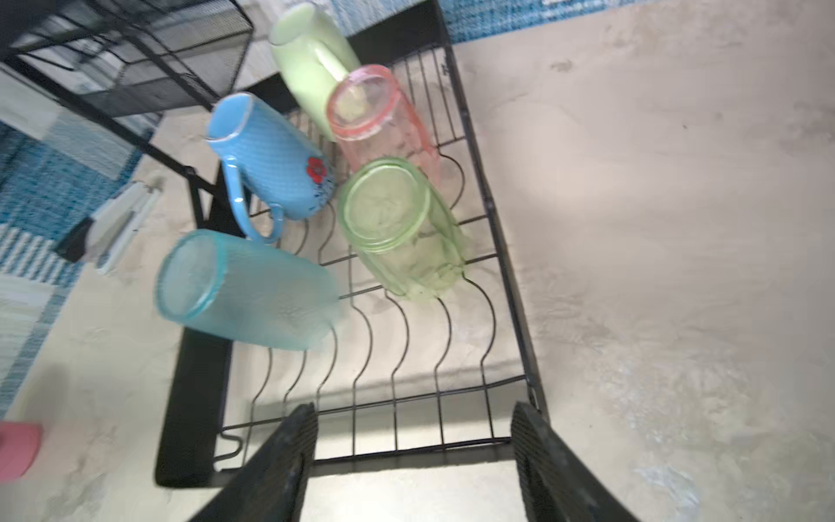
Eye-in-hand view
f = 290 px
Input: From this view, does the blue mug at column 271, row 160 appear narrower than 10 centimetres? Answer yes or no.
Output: Yes.
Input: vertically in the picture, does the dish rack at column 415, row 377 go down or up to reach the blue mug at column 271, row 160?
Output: Up.
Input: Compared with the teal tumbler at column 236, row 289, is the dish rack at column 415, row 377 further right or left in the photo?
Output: Right.
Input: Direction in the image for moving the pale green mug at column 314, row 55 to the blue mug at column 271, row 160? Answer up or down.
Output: Down.
